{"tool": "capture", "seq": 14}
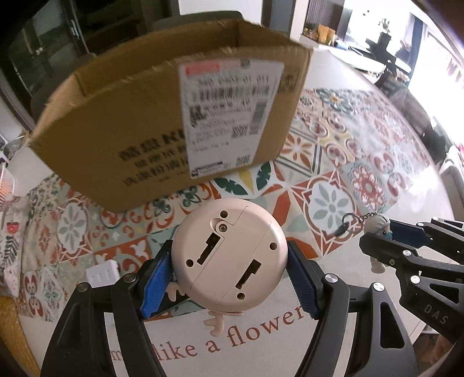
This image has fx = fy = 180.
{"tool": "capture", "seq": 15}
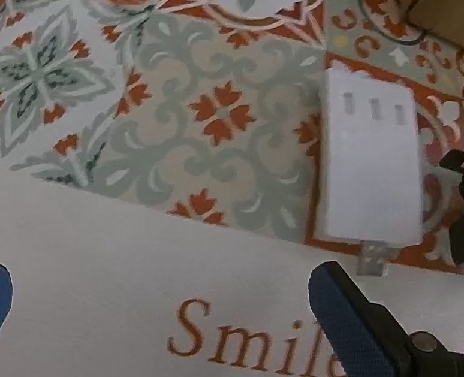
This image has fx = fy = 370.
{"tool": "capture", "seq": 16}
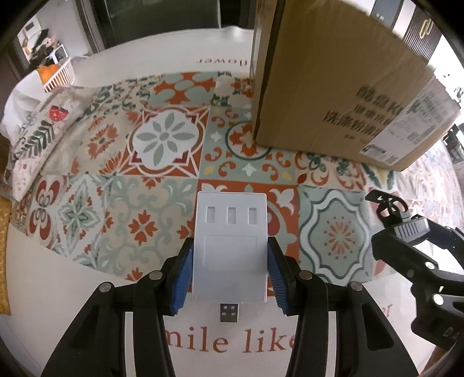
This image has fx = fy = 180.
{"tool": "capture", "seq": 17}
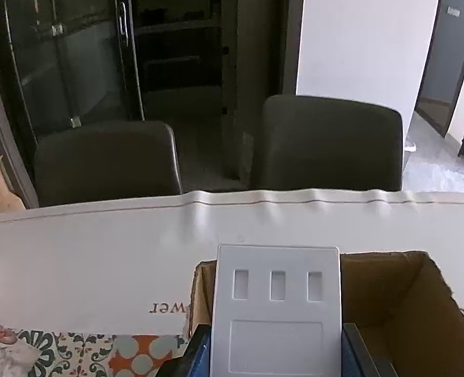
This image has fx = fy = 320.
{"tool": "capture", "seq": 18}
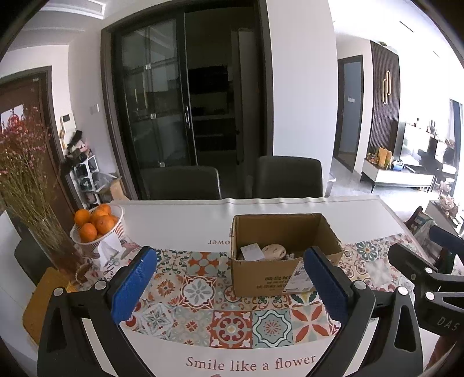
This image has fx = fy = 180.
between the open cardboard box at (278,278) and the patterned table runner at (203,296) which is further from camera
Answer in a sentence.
Ranking the open cardboard box at (278,278) and the patterned table runner at (203,296) by depth, the farther comes out as the patterned table runner.
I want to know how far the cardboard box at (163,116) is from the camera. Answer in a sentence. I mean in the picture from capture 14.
In camera coordinates, the cardboard box at (163,116) has a depth of 4.2 inches.
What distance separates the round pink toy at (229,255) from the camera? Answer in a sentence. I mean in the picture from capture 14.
The range from the camera to the round pink toy at (229,255) is 3.7 inches.
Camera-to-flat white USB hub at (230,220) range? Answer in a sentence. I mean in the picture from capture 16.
The z-distance from the camera to the flat white USB hub at (230,220) is 4.6 inches.
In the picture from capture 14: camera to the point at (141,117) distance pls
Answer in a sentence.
Looking through the camera, the point at (141,117) is about 4.0 inches away.
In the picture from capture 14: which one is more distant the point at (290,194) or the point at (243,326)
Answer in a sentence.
From the camera's viewpoint, the farther of the point at (290,194) and the point at (243,326) is the point at (290,194).
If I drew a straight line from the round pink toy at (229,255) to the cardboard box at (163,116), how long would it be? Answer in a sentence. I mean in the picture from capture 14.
The cardboard box at (163,116) lies at a distance from the round pink toy at (229,255) of about 3.9 inches.
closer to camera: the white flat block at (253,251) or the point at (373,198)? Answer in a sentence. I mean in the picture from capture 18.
For the white flat block at (253,251) versus the point at (373,198), closer to the camera is the white flat block at (253,251).
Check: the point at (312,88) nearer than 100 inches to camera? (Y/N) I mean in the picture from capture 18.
Y
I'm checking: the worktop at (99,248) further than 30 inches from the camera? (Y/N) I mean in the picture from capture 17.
N
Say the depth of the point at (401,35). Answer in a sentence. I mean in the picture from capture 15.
Seen from the camera, the point at (401,35) lies at a depth of 7.7 inches.
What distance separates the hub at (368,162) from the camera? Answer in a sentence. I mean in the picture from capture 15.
Seen from the camera, the hub at (368,162) lies at a depth of 5.9 inches.
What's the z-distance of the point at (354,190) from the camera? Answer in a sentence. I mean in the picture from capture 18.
The point at (354,190) sits 85.5 inches from the camera.
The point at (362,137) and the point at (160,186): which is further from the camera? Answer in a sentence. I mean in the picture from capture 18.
Of the point at (362,137) and the point at (160,186), the more distant from the viewpoint is the point at (362,137).
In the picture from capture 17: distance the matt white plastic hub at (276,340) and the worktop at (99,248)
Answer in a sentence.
The distance separating the matt white plastic hub at (276,340) and the worktop at (99,248) is roughly 19.2 inches.
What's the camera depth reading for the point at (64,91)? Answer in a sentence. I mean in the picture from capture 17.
The distance between the lens and the point at (64,91) is 56.0 inches.
